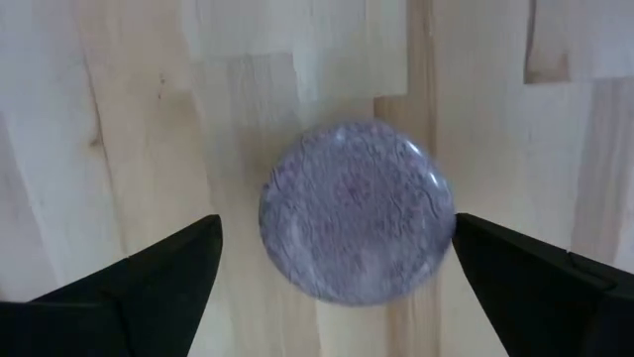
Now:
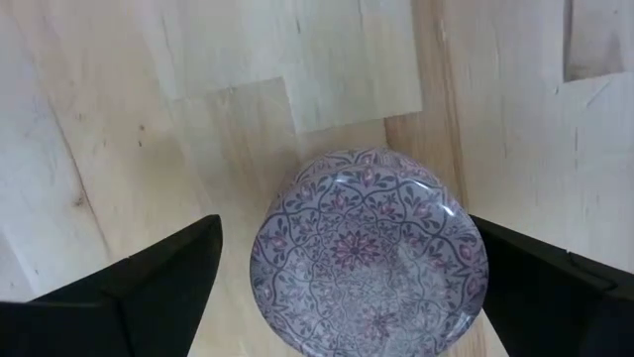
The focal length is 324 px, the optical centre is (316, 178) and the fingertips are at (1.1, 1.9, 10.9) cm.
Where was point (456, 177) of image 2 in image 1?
[431, 155]
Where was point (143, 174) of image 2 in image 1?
[157, 124]
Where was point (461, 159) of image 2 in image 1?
[435, 140]
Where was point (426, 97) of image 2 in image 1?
[411, 83]
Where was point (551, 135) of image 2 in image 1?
[510, 129]
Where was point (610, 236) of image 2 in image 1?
[552, 225]
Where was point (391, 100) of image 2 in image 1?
[382, 82]
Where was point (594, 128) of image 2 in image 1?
[545, 127]
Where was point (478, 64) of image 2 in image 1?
[456, 62]
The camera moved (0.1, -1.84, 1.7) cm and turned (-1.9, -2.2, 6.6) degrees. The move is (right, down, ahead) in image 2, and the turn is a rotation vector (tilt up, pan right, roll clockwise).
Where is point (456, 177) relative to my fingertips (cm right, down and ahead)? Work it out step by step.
Match in image 1: (431, 155)
Lens distortion: small
Corrected for the turn = (431, 155) rotated by (1.9, 2.2, -6.6) degrees = (442, 130)
Disparity in y = 130 - 177 = -47 px
Pixels from centre = 130 - 178 = -48 px
Depth = (focal length * move down - pixels from centre * move ahead) / disparity = (324 * (-1.84) - (-48) * 1.7) / (-47) = (-596.16 - (-81.6)) / (-47) = -514.56 / (-47) = 10.9 cm
Right of the camera = (x - centre x) * depth / focal length = (456 - 316) * 10.9 / 324 = 4.7 cm
Down from the camera = (y - centre y) * depth / focal length = (177 - 178) * 10.9 / 324 = 0.0 cm
From the fingertips = (right, down, depth) - fingertips = (4.7, 0.0, 10.9) - (1.1, 1.9, 10.9) = (3.6, -1.9, 0.0) cm
If I closed now, would that point be between the fingertips? maybe
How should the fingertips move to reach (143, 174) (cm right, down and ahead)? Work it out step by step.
Match in image 1: (157, 124)
Lens distortion: small
Corrected for the turn = (157, 124) rotated by (1.9, 2.2, -6.6) degrees = (166, 132)
Disparity in y = 132 - 174 = -42 px
Pixels from centre = 132 - 178 = -46 px
Depth = (focal length * move down - pixels from centre * move ahead) / disparity = (324 * (-1.84) - (-46) * 1.7) / (-42) = (-596.16 - (-78.2)) / (-42) = -517.96 / (-42) = 12.3 cm
Right of the camera = (x - centre x) * depth / focal length = (143 - 316) * 12.3 / 324 = -6.6 cm
Down from the camera = (y - centre y) * depth / focal length = (174 - 178) * 12.3 / 324 = -0.2 cm
From the fingertips = (right, down, depth) - fingertips = (-6.6, -0.2, 12.3) - (1.1, 1.9, 10.9) = (-7.7, -2.1, 1.4) cm
If I closed now, would that point be between the fingertips? no
